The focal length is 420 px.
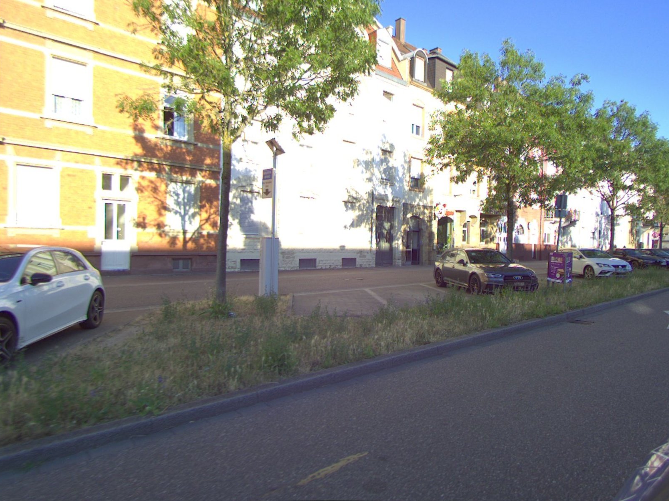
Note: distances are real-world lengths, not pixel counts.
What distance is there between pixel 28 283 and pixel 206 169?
41.3 feet

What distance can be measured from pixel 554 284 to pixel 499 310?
5.92 meters

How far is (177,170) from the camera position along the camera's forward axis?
54.2ft

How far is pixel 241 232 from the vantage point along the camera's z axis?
18.8 meters

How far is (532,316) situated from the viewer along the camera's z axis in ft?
27.8

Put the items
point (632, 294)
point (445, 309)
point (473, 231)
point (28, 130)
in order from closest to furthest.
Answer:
point (445, 309) → point (632, 294) → point (28, 130) → point (473, 231)

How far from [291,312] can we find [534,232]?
116 feet

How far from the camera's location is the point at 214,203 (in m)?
17.6

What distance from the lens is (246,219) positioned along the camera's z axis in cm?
1889

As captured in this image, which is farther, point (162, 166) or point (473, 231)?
point (473, 231)

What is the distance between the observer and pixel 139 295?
11.2 metres

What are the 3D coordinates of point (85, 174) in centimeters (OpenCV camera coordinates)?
(-871, -256, 1444)

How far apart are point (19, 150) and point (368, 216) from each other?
15806mm

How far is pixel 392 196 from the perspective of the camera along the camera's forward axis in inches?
978

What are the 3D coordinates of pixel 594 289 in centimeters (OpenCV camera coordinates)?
(744, 108, 1196)

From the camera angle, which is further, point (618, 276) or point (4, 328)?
point (618, 276)

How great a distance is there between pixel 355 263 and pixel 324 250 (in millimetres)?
2367

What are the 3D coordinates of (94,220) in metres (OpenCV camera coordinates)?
(-8.53, -1.03, 14.69)

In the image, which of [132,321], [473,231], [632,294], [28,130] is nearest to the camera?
[132,321]

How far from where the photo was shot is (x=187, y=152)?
16782 mm

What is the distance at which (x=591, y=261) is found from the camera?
1916cm

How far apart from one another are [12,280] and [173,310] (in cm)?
318

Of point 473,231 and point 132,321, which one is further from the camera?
point 473,231
